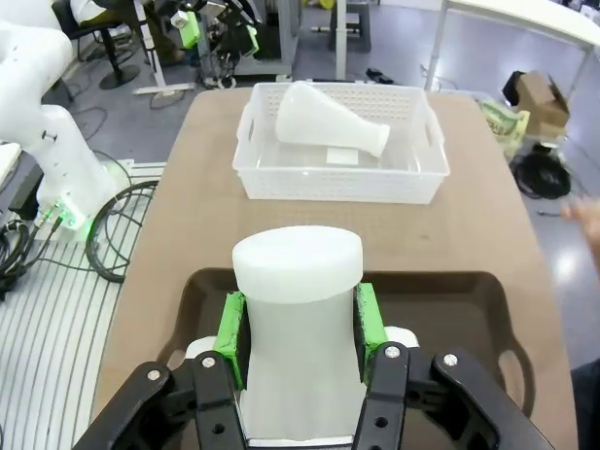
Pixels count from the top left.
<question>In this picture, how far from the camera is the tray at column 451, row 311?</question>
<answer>Around 394 millimetres</answer>
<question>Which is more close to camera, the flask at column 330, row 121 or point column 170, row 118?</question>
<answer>The flask at column 330, row 121</answer>
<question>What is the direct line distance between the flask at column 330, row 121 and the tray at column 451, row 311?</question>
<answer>Around 316 millimetres</answer>
